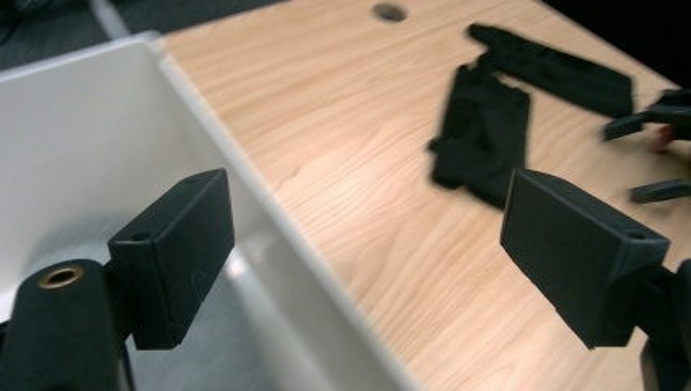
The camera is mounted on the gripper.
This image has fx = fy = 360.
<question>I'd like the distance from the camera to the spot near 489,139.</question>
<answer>Approx. 36.6 cm.</answer>
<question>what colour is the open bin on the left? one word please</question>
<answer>white</answer>
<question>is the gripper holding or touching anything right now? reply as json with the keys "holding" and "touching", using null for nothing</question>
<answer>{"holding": null, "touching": null}</answer>
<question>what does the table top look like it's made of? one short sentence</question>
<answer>it looks like light wood or a wood-effect laminate.</answer>
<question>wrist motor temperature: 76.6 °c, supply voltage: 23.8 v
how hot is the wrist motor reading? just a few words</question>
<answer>76.6 °c</answer>
